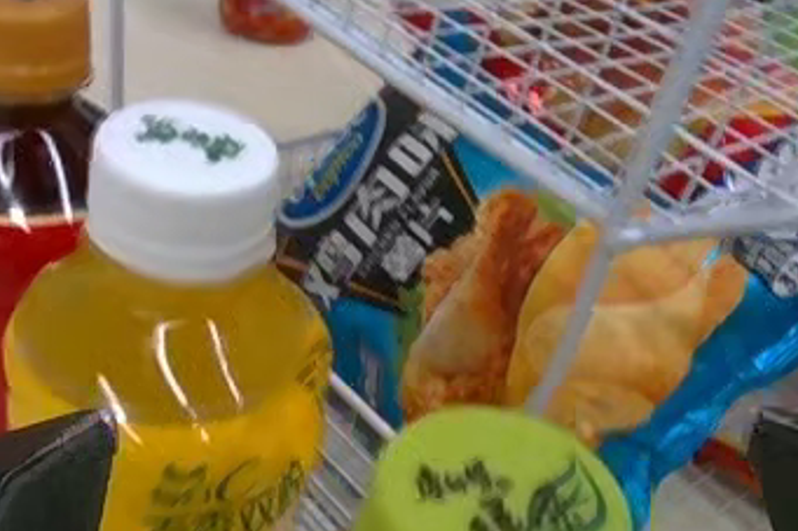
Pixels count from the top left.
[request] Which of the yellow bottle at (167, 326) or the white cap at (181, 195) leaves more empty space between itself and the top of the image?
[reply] the yellow bottle
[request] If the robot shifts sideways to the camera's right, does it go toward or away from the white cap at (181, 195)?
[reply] away from
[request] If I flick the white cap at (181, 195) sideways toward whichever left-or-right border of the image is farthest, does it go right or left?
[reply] right
